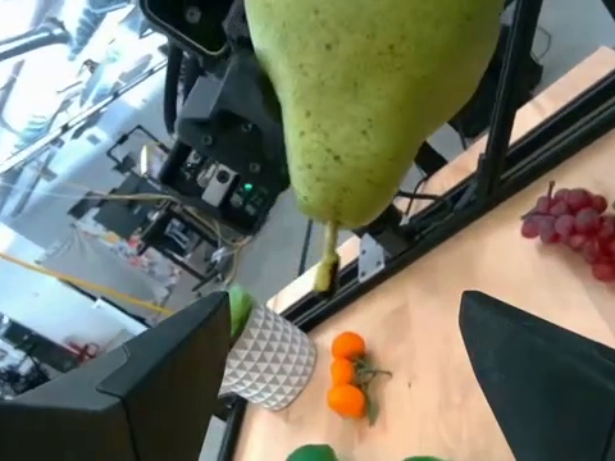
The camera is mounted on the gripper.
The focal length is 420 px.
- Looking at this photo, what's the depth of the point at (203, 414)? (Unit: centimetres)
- 7 cm
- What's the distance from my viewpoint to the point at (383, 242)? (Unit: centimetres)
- 60 cm
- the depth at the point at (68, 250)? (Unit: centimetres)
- 508 cm
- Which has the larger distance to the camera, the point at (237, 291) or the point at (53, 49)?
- the point at (53, 49)
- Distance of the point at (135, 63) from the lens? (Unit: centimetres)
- 505 cm
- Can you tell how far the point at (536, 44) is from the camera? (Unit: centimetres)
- 259 cm
